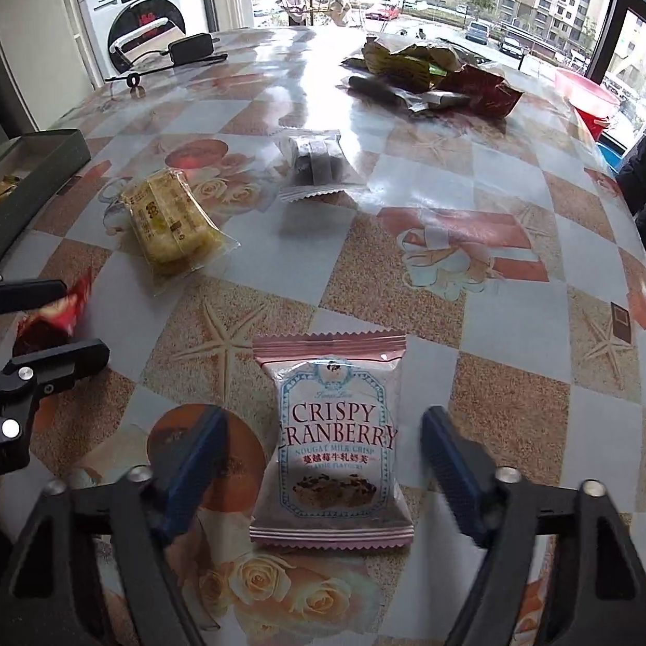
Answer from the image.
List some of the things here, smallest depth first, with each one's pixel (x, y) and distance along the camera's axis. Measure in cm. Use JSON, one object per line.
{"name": "pink cranberry snack packet", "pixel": [329, 481], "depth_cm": 9.5}
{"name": "yellow wrapped snack", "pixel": [175, 235], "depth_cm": 14.5}
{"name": "clear wrapped dark snack", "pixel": [318, 164], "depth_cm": 15.7}
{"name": "crumpled snack wrapper", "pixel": [422, 69], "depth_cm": 22.0}
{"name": "crumpled snack wrapper", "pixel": [376, 87], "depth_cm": 23.0}

